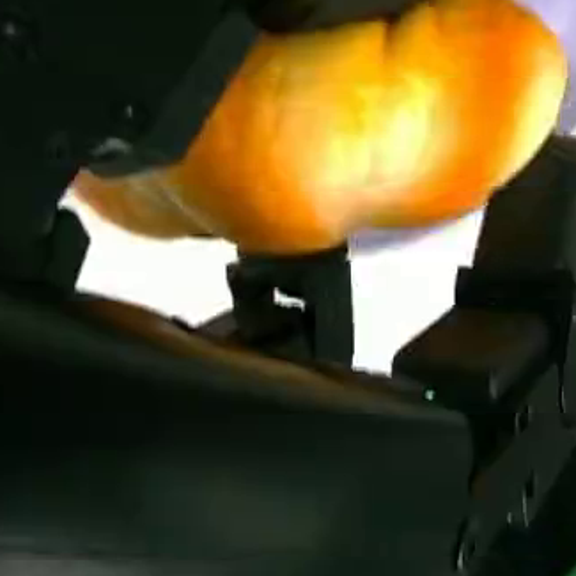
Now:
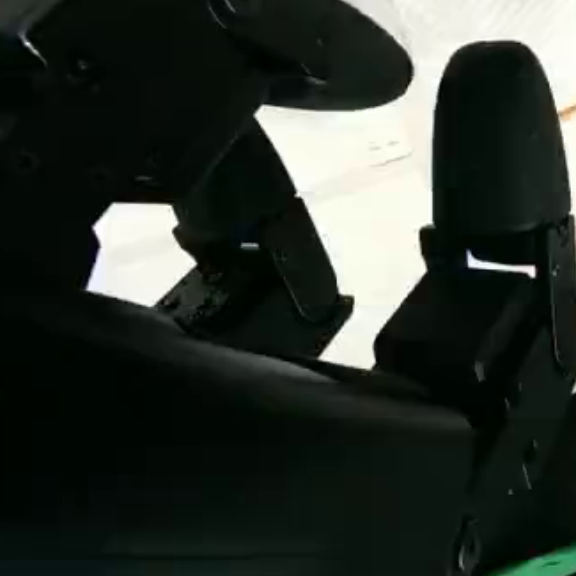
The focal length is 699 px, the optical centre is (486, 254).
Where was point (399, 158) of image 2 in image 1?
out of view
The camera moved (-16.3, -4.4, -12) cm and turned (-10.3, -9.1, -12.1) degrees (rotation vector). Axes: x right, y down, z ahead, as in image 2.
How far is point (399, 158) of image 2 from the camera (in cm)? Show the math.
Match in image 1: out of view, so can't triangulate
Estimated depth ~ 27.7 cm
